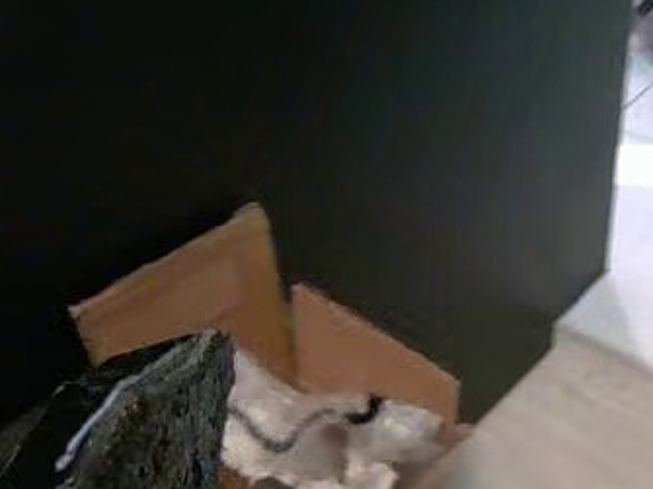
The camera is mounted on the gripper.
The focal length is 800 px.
Is it more than 5 cm from the camera to the surface at <73, 417>? Reply YES or NO.
Answer: YES
which is nearer, the surface at <301, 341> or the surface at <94, 480>
Answer: the surface at <94, 480>
How far is the surface at <624, 281> to the surface at <94, 480>?
Answer: around 111.4 cm
depth of the surface at <320, 456>
Answer: around 47.4 cm
Compute the depth of the surface at <624, 281> in camera coordinates.
Answer: around 109.3 cm
Tell me if the surface at <521, 373> is nearer to the camera than 80 cm. Reply YES or NO.
Answer: NO
Camera distance of the surface at <650, 384>?
Answer: around 95.0 cm
